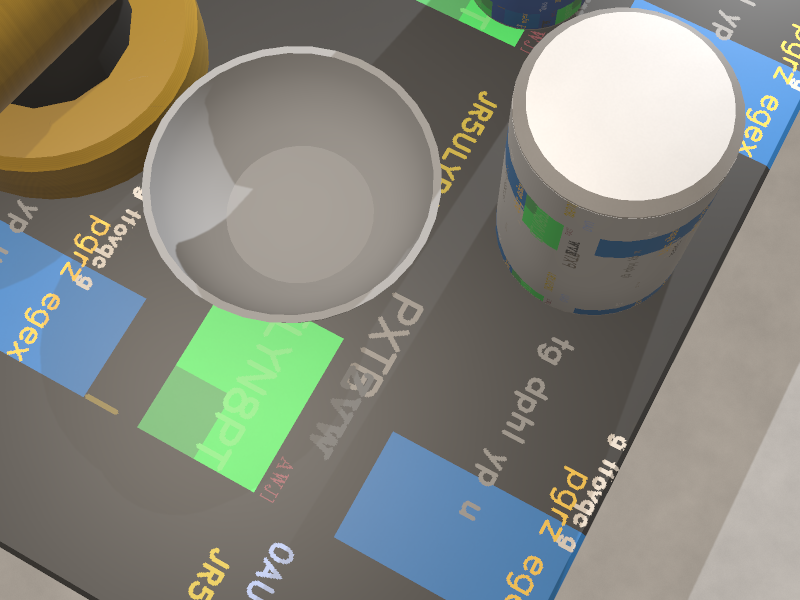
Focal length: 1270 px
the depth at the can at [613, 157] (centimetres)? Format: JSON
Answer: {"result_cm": 39.4}
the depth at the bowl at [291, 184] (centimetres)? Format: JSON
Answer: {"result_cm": 50.8}
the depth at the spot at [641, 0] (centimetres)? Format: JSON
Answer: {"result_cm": 53.6}
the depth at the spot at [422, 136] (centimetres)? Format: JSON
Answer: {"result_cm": 47.9}
